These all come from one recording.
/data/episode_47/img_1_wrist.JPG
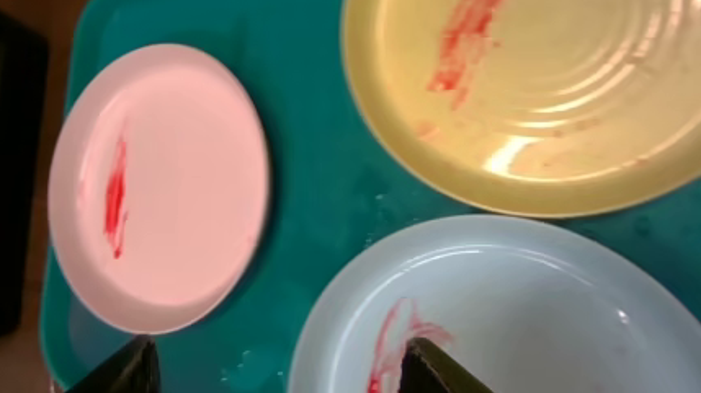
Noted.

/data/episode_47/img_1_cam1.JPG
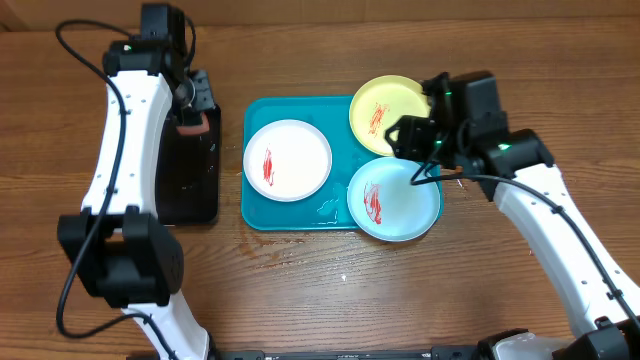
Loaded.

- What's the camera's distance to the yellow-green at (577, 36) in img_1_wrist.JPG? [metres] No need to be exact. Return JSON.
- {"result_m": 0.25}
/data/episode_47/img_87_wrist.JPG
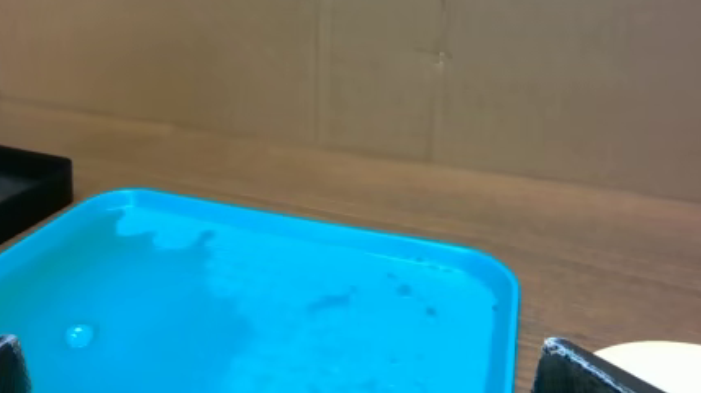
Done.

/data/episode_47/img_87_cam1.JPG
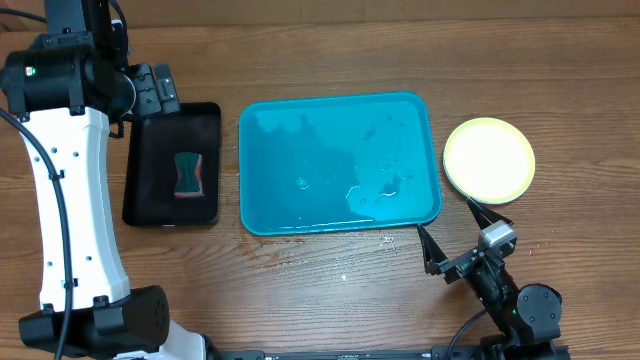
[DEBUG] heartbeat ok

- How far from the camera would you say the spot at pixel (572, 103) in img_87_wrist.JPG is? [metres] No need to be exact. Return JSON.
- {"result_m": 0.58}
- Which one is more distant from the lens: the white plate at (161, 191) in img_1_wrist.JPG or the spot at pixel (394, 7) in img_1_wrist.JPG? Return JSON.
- {"result": "white plate at (161, 191) in img_1_wrist.JPG"}
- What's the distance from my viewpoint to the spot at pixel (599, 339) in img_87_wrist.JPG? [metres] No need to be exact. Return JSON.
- {"result_m": 0.39}
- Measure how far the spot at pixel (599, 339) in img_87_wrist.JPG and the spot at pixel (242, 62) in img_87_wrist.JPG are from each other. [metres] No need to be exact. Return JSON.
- {"result_m": 0.52}
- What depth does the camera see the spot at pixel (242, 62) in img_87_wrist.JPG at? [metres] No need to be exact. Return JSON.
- {"result_m": 0.70}
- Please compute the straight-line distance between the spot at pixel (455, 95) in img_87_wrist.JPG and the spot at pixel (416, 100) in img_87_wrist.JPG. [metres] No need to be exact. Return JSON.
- {"result_m": 0.05}
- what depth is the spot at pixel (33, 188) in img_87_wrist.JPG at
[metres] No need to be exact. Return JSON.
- {"result_m": 0.49}
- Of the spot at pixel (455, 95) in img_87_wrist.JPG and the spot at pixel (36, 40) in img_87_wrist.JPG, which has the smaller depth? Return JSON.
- {"result": "spot at pixel (455, 95) in img_87_wrist.JPG"}
